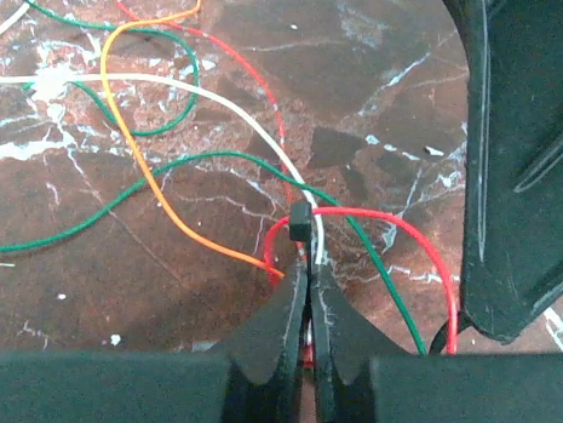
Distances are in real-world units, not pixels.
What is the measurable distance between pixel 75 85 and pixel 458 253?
0.605ft

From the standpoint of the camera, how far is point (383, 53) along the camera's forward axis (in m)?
0.259

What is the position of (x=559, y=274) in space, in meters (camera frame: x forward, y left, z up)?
(0.099, -0.060, -0.014)

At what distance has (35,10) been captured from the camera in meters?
0.237

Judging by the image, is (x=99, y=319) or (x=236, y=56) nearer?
(x=99, y=319)

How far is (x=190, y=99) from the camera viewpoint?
0.728 feet

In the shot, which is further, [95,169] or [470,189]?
[95,169]

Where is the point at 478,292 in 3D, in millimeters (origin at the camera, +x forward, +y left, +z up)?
(105, -45, -18)

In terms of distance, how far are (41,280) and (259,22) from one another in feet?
0.555

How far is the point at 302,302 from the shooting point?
112mm

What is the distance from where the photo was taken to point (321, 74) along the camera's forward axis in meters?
0.243

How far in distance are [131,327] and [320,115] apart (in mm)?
128

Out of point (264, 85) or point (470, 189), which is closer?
point (470, 189)

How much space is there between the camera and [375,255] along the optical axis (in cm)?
19.1

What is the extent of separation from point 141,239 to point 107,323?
3.3 cm

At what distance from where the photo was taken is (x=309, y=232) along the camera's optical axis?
0.119 metres

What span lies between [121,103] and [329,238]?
11.0cm

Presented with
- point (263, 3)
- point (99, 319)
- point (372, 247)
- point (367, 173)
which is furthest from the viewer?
point (263, 3)

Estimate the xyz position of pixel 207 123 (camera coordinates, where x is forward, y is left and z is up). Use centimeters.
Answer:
(21.6, 3.3, 4.0)

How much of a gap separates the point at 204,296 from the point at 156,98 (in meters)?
0.098

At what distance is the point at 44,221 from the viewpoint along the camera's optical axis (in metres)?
0.181

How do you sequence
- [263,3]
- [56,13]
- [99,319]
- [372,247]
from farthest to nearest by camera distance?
1. [263,3]
2. [56,13]
3. [372,247]
4. [99,319]

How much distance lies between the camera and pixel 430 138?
23.1 centimetres
